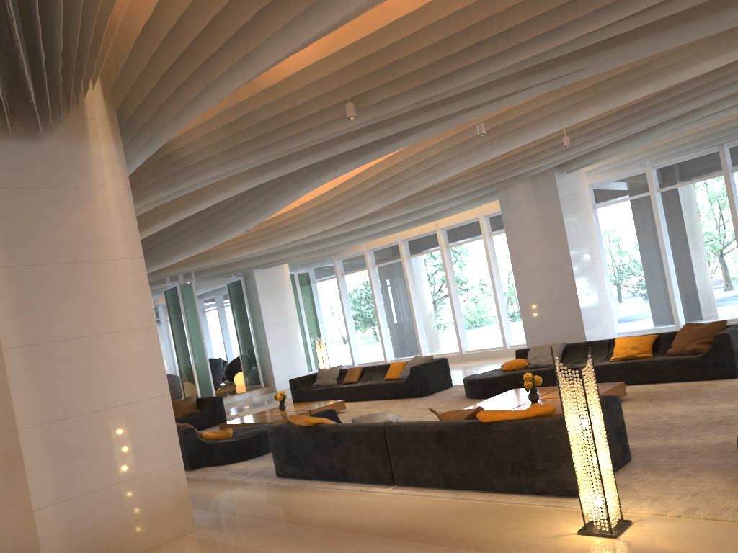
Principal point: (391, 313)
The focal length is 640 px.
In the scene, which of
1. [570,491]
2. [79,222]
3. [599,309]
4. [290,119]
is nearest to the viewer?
[570,491]

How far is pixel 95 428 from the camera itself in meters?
5.25

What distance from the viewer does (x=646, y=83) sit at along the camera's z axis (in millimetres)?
7205

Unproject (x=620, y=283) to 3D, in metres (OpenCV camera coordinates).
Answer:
(4.92, -0.65, 13.72)

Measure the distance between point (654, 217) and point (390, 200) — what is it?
5.64 meters

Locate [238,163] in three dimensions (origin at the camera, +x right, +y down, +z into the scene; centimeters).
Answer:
(-170, -167, 709)

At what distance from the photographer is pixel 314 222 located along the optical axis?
1297 centimetres

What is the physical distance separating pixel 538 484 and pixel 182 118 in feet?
13.8

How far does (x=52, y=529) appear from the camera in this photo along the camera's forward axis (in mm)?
4917

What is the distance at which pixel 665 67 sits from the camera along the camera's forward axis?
7.03 meters

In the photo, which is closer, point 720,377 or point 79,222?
point 79,222

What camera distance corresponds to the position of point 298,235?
13.6 meters

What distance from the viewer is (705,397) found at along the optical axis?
7.09 m

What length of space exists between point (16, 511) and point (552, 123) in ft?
23.8

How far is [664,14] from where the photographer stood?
5.08 metres

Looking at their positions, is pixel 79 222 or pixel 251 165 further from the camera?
pixel 251 165

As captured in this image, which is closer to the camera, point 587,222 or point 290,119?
point 290,119

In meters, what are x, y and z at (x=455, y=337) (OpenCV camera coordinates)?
(1.71, 0.64, 16.92)

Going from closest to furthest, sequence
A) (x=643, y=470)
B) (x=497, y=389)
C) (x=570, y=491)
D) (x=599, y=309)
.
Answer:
(x=570, y=491) < (x=643, y=470) < (x=497, y=389) < (x=599, y=309)

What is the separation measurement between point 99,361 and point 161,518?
146cm

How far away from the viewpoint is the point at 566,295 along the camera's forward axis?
11.7 meters

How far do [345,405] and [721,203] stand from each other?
8.06 meters

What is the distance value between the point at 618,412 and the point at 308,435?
3116 mm
